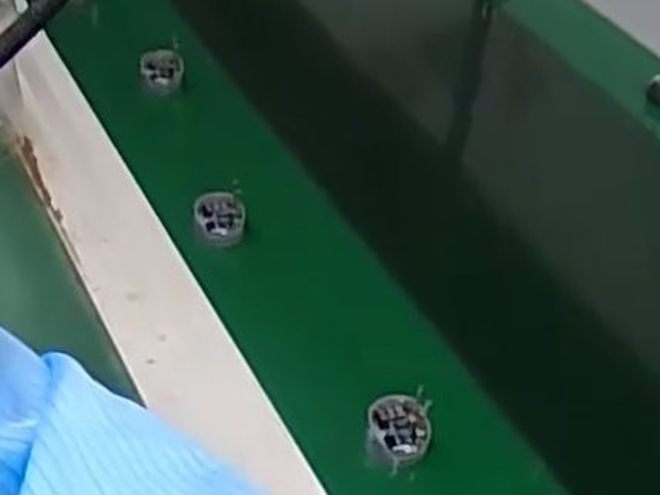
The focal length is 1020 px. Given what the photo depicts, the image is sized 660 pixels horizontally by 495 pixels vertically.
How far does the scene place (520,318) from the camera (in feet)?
3.488

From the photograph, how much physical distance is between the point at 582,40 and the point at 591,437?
1.870ft

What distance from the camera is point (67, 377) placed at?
36.2 centimetres

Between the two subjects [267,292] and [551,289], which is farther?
[551,289]

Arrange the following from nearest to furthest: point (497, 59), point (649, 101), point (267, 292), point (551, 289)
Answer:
1. point (267, 292)
2. point (649, 101)
3. point (497, 59)
4. point (551, 289)

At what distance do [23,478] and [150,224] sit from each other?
0.224 meters

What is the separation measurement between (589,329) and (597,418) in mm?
127

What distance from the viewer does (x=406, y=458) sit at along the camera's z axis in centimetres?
43.2

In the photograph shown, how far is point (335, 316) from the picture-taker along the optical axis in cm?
60.7

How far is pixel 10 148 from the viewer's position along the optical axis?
1.781 ft

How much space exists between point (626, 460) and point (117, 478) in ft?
2.905

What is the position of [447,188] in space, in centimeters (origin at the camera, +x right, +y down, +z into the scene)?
(11.3, -5.6, 97.7)

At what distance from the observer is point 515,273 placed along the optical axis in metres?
1.018

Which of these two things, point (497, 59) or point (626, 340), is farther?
point (626, 340)

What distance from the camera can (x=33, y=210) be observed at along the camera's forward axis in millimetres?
526

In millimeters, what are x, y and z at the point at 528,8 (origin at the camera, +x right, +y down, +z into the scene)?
(141, -170, 723)

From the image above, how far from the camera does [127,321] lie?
47.0 cm

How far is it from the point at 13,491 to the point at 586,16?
0.496 metres

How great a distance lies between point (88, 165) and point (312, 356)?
18.8 cm

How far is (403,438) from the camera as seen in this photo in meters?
0.432

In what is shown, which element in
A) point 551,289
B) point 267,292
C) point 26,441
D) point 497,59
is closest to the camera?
point 26,441

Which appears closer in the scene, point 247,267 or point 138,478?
point 138,478

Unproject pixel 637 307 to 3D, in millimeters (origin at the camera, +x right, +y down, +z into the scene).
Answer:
(295, 58, 981)
